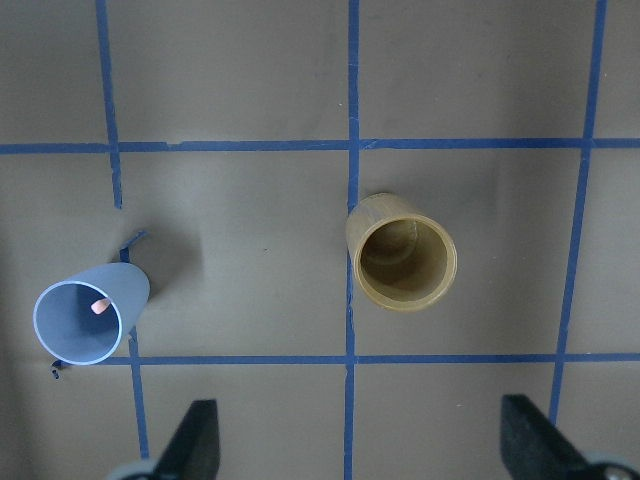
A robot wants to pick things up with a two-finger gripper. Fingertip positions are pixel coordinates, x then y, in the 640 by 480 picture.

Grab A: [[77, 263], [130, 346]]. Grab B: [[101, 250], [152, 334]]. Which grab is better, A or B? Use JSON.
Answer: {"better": "A", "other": "slips"}

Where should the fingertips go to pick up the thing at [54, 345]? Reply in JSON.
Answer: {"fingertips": [[57, 274], [125, 347]]}

